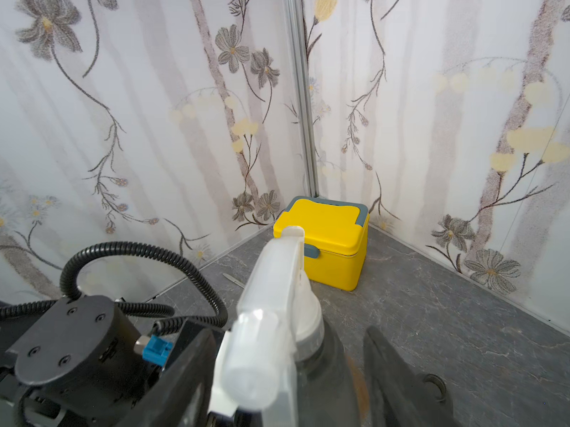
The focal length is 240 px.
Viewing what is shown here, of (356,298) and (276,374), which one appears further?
(356,298)

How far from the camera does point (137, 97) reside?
0.552 m

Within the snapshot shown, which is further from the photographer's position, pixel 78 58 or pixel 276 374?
pixel 78 58

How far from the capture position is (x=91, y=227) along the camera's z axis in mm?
600

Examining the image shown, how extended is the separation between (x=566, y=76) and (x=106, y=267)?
39.56 inches

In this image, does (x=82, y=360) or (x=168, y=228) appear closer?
(x=82, y=360)

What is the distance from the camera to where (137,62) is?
1.733 ft

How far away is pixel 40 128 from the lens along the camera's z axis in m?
0.484

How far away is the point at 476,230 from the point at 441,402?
1.273ft

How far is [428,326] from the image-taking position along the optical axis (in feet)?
1.683

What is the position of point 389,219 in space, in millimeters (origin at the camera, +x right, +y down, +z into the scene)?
(319, 16, 740)

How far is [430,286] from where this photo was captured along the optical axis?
1.903 ft

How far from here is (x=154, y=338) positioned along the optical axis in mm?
149

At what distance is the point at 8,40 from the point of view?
1.379 ft

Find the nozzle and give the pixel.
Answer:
(271,324)

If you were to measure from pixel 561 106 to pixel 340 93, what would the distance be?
45.0 cm

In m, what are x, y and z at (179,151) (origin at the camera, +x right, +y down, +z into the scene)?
(-0.285, -0.159, 0.647)

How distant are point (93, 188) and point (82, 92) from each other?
19.7 cm
